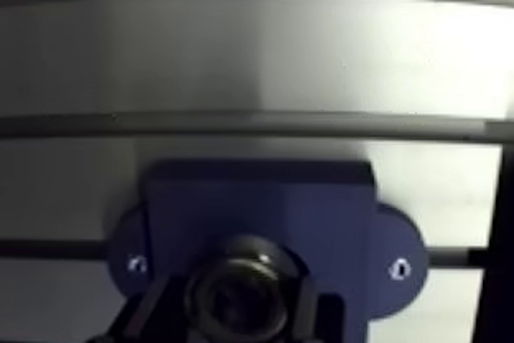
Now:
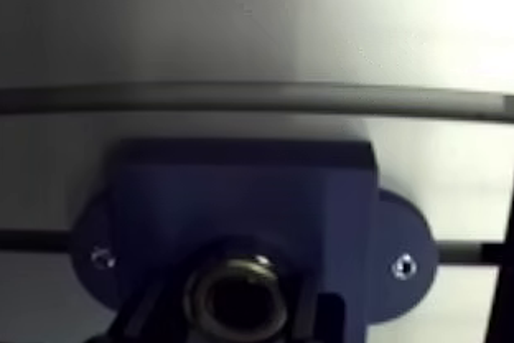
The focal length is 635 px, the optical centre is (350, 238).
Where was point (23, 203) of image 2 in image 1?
[62, 216]
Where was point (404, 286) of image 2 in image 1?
[400, 286]
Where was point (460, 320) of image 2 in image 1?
[450, 317]
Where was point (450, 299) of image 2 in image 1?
[441, 298]
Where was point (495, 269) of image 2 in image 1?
[480, 272]
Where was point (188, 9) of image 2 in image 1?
[212, 47]
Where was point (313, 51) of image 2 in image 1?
[320, 84]
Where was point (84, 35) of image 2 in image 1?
[120, 69]
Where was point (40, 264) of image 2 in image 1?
[75, 271]
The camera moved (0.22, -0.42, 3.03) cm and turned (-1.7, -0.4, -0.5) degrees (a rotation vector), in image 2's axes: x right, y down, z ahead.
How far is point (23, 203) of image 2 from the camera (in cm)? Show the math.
Match in image 1: (62, 216)
Lens distortion: too large to triangulate
Depth by eye ≈ 19.3 cm
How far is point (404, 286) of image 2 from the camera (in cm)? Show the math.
Match in image 1: (400, 286)
Lens distortion: small
Without the rotation = (400, 286) rotated by (1.7, 0.4, 0.5) degrees = (404, 268)
Disparity in y = 268 − 286 = -18 px
Pixels from centre = 268 − 238 = 30 px
Depth = (focal length × move down − pixels from centre × move ahead) / disparity = (635 × (-0.42) − 30 × 3.03) / (-18) = (-266.7 − 90.9) / (-18) = -357.6 / (-18) = 19.9 cm
